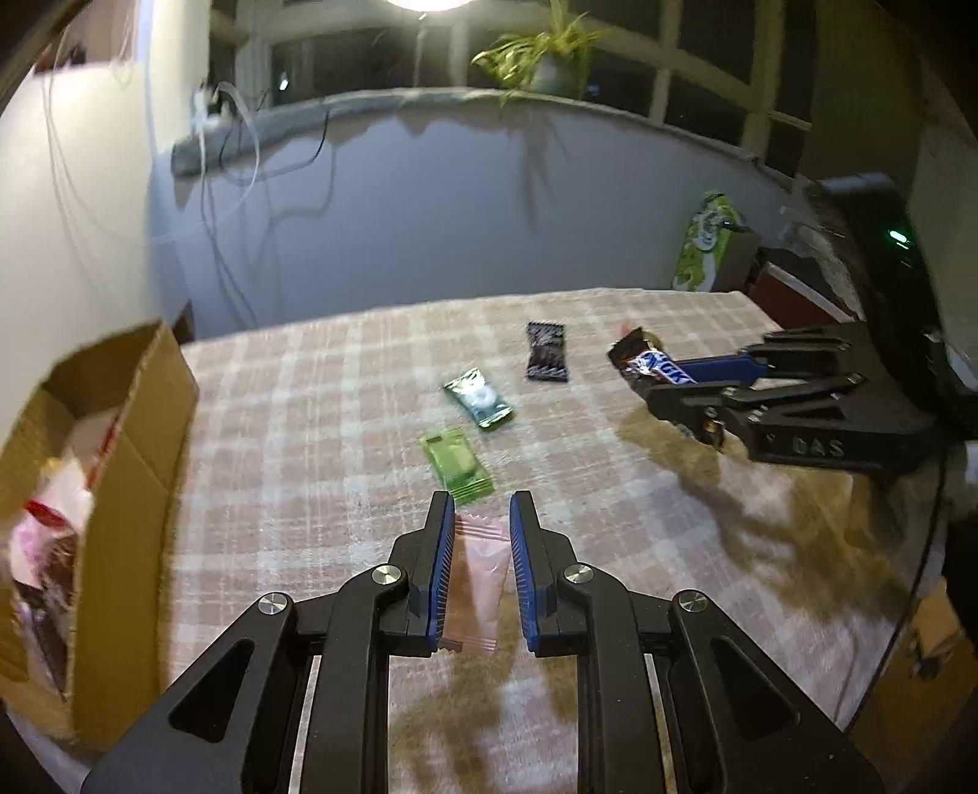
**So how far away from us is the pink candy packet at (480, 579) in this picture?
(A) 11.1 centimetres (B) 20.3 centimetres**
A

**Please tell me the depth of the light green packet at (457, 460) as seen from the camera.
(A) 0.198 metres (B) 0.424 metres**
A

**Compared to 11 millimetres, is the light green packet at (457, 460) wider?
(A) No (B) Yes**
B

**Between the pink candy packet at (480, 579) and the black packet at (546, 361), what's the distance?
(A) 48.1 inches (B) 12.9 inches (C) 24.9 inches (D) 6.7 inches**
D

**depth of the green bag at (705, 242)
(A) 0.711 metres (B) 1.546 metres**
A

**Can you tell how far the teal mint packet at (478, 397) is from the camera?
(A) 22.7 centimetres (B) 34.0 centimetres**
A

